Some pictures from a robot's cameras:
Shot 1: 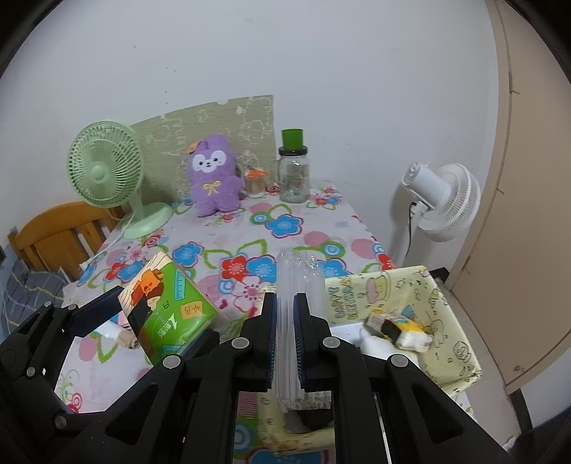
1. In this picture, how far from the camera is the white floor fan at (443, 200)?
It's roughly 0.561 m from the lens.
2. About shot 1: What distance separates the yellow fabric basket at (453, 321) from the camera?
Close to 0.160 m.
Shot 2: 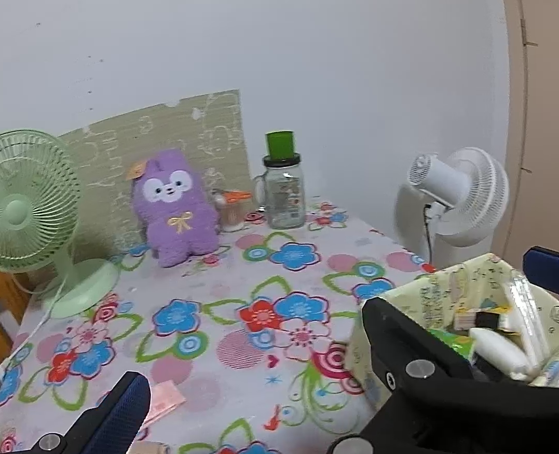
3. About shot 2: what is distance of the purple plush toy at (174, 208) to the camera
The depth is 0.549 m.
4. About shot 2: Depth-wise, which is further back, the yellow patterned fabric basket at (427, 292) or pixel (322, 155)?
Pixel (322, 155) is deeper.
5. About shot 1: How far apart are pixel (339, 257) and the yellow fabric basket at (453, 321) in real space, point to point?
I'd say 0.247 m.
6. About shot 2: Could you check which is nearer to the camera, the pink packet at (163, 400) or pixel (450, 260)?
Pretty sure it's the pink packet at (163, 400).
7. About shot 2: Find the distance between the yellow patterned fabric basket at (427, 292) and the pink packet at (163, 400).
Straight line: 0.296 m.
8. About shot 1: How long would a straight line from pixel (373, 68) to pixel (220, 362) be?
About 0.769 m apart.
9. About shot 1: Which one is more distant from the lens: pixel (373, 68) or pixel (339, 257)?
The farther one is pixel (373, 68).
